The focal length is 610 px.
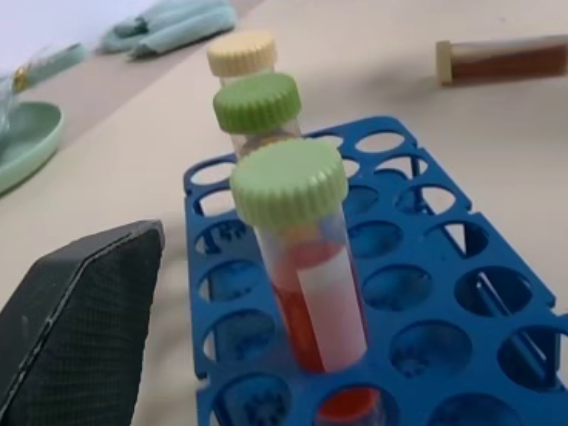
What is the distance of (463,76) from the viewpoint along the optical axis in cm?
49.1

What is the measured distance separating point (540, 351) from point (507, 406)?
43 millimetres

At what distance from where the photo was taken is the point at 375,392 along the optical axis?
0.651ft

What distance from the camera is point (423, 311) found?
0.696 feet

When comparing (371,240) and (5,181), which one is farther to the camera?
(5,181)

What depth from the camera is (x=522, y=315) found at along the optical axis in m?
0.200

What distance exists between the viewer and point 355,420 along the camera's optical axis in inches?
7.85

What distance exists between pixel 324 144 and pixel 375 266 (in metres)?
0.075

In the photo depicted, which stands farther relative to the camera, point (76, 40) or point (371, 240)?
point (76, 40)

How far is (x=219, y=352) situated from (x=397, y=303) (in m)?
0.069

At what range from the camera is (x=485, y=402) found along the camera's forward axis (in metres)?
0.187

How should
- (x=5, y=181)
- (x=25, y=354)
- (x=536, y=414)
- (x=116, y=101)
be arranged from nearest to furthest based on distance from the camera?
(x=25, y=354) < (x=536, y=414) < (x=5, y=181) < (x=116, y=101)

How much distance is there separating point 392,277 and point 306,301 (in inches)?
2.54

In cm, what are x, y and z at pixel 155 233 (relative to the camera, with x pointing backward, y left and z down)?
(-10.0, 2.1, 0.3)

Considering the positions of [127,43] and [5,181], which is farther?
[127,43]

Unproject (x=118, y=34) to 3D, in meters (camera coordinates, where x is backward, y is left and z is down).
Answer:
(-0.822, 0.223, -0.242)

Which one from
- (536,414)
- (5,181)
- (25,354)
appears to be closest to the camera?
(25,354)

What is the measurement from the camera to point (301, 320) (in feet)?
0.637

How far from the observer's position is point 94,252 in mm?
80

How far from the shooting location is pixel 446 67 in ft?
1.586

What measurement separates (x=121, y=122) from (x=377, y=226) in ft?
1.281

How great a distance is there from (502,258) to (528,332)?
0.034 metres

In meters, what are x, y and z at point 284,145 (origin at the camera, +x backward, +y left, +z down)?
(-0.185, 0.000, -0.021)
